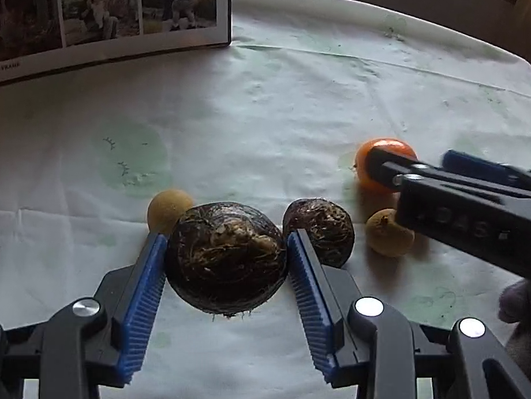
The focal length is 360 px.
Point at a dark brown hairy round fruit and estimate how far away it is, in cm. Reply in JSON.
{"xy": [225, 253], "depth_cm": 10.5}
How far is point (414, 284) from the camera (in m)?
0.170
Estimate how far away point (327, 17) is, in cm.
38.3
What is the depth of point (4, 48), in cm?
23.0
